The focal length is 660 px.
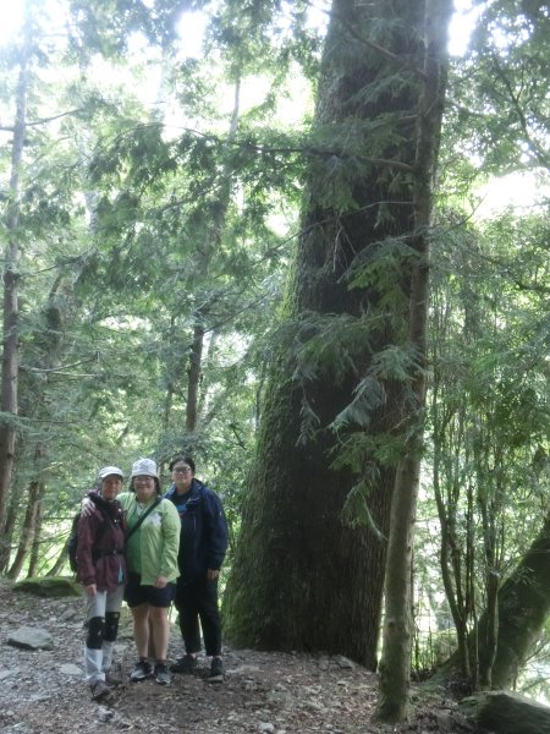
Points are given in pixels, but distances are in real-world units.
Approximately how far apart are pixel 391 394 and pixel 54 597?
498cm

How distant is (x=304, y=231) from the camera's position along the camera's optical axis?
234 inches

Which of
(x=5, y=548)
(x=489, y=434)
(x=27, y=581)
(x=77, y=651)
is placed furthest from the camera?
(x=5, y=548)

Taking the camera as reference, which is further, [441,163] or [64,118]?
[64,118]

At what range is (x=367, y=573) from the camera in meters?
6.36

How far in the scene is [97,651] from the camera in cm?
487

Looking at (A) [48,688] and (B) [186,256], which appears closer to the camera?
(A) [48,688]

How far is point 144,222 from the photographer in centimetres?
613

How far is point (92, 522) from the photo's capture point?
499 centimetres

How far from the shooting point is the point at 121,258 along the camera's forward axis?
20.6 ft

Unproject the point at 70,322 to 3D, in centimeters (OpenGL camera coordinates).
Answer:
(-412, 90, -1338)

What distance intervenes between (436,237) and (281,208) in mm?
2184

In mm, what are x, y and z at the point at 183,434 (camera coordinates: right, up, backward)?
(-1167, -870, -8516)

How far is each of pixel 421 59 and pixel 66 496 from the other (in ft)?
30.7

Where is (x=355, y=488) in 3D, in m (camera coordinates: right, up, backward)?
(0.56, -0.85, -4.63)

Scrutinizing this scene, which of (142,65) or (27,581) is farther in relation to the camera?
(142,65)

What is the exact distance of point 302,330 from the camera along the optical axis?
523cm

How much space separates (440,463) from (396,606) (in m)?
1.02

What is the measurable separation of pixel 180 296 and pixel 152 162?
2.13 m

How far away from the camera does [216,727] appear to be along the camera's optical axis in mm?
4441

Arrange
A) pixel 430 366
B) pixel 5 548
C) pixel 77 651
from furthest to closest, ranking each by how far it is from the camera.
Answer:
pixel 5 548 → pixel 77 651 → pixel 430 366

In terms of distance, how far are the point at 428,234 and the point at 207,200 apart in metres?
2.00

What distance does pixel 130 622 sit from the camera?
6668mm
